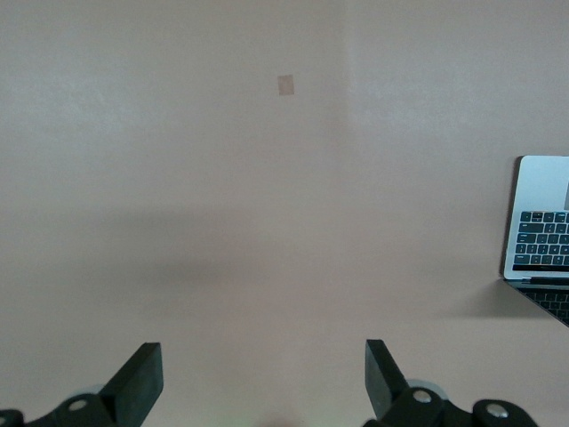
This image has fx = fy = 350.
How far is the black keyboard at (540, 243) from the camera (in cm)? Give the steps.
Actual span ≈ 10.3 cm
Opposite edges: (540, 211), (540, 270)
Apparent span = 270 - 211 = 59 px
Distance = focal length * actual span / apparent span = 350 * 10.3 / 59 = 61.1 cm
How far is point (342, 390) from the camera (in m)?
0.63
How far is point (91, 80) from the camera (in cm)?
53.2
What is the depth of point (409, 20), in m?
0.51
